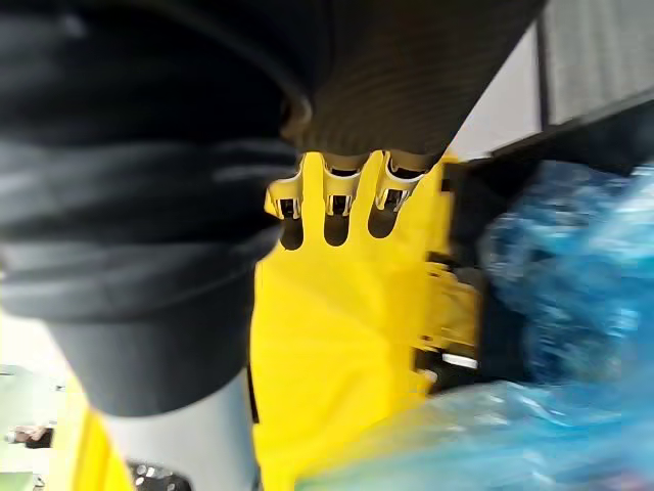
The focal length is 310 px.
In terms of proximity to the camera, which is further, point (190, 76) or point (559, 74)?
point (559, 74)

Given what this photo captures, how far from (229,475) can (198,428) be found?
0.057 ft

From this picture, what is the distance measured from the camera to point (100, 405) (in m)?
0.06

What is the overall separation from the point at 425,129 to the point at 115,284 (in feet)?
0.26

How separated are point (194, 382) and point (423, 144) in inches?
3.32

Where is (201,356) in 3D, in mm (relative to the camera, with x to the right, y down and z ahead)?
(-23, 20, 62)

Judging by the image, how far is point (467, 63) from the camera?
2.50 inches

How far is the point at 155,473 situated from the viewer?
66 mm

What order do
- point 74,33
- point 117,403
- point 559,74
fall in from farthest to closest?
point 559,74 → point 117,403 → point 74,33

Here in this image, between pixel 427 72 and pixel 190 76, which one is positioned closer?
pixel 190 76

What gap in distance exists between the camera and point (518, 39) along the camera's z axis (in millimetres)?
61

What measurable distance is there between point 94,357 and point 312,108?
0.07 meters

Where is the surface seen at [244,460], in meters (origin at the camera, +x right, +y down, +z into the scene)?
(-0.018, 0.050, 0.076)

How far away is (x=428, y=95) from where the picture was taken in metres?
0.07

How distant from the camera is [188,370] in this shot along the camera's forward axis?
0.06 m

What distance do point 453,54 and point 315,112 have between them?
1.19 inches

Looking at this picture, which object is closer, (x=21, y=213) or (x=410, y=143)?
(x=21, y=213)

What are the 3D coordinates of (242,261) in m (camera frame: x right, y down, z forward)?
(-0.015, 0.001, 0.061)

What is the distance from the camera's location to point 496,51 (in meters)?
0.06

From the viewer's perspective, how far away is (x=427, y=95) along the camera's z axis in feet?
0.23

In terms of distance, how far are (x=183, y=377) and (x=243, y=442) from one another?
0.087 ft

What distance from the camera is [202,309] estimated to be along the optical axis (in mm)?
59

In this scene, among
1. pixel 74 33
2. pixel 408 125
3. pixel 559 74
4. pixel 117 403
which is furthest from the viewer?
pixel 559 74
